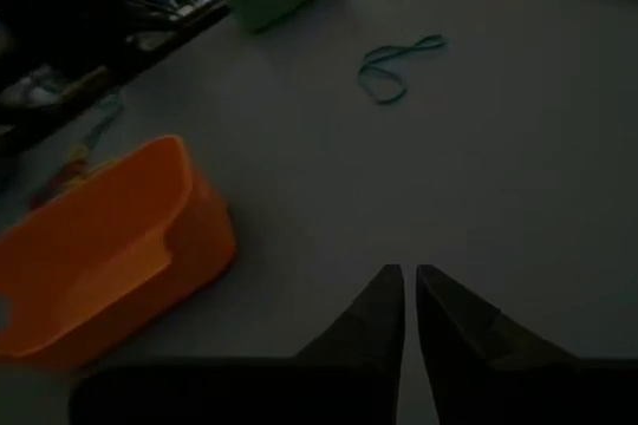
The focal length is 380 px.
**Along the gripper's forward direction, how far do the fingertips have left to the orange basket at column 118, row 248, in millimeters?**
167

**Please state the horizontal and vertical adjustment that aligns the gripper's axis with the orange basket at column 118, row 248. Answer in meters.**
0.209 to the left, 0.071 down

